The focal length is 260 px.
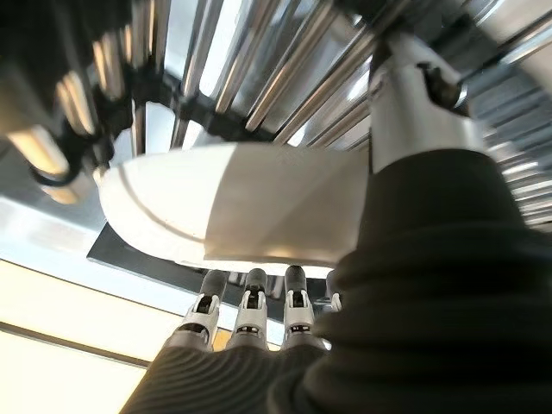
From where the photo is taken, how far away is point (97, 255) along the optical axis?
0.643 feet

